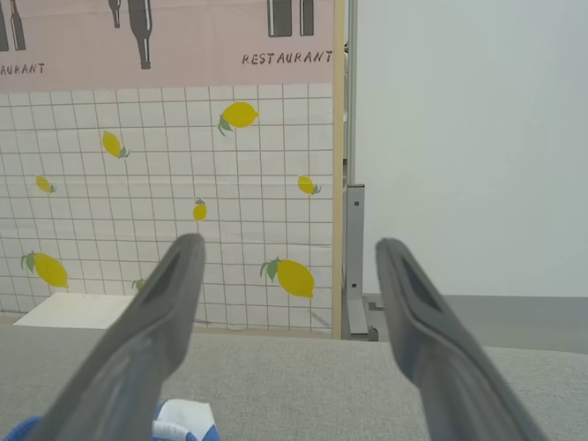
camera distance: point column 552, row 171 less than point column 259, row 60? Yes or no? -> no
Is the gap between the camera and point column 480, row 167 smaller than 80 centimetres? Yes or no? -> no
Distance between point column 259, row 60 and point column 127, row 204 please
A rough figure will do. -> 43 centimetres
